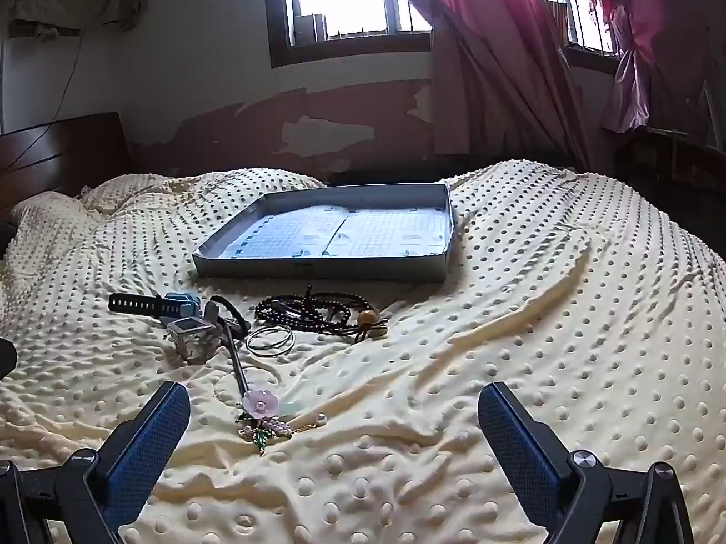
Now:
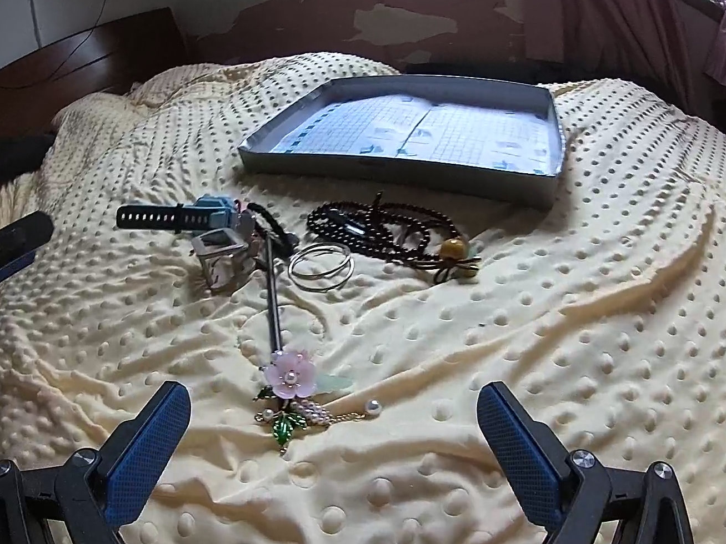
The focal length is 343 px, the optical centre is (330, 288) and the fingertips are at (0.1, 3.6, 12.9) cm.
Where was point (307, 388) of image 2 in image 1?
[273, 411]
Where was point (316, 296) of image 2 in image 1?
[269, 360]
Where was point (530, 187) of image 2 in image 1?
[427, 267]
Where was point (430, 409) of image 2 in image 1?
[361, 413]
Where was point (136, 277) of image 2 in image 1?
[121, 354]
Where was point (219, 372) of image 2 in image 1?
[204, 411]
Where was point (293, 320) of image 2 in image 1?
[254, 376]
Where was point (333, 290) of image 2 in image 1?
[281, 355]
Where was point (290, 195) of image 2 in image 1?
[239, 292]
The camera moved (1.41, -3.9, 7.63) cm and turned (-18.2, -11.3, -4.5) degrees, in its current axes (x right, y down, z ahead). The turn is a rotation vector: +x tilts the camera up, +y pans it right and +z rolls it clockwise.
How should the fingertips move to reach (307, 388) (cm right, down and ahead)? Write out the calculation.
In image 1: (273, 411)
Lens distortion: small
Corrected for the turn = (273, 411) rotated by (18.2, 11.3, 4.5) degrees = (338, 294)
Shift in y = 294 - 388 = -94 px
Pixels from centre = 294 - 288 = 6 px
Depth = (focal length * move down - pixels from centre * move ahead) / shift = (343 * (-3.9) - 6 * 7.63) / (-94) = (-1337.7 - 45.78) / (-94) = -1383.48 / (-94) = 14.7 cm
Right of the camera = (x - centre x) * depth / focal length = (307 - 330) * 14.7 / 343 = -1.0 cm
Down from the camera = (y - centre y) * depth / focal length = (388 - 288) * 14.7 / 343 = 4.3 cm
Offset = (right, down, depth) - fingertips = (-1.0, 4.3, 14.7) - (0.1, 3.6, 12.9) = (-1.1, 0.7, 1.8) cm
Would closing now pinch that exact spot? no
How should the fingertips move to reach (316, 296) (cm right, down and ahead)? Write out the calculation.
In image 1: (269, 360)
Lens distortion: small
Corrected for the turn = (269, 360) rotated by (18.2, 11.3, 4.5) degrees = (337, 247)
Shift in y = 247 - 296 = -49 px
Pixels from centre = 247 - 288 = -41 px
Depth = (focal length * move down - pixels from centre * move ahead) / shift = (343 * (-3.9) - (-41) * 7.63) / (-49) = (-1337.7 - (-312.83)) / (-49) = -1024.87 / (-49) = 20.9 cm
Right of the camera = (x - centre x) * depth / focal length = (316 - 330) * 20.9 / 343 = -0.9 cm
Down from the camera = (y - centre y) * depth / focal length = (296 - 288) * 20.9 / 343 = 0.5 cm
Offset = (right, down, depth) - fingertips = (-0.9, 0.5, 20.9) - (0.1, 3.6, 12.9) = (-1.0, -3.1, 8.0) cm
Would closing now pinch that exact spot? no
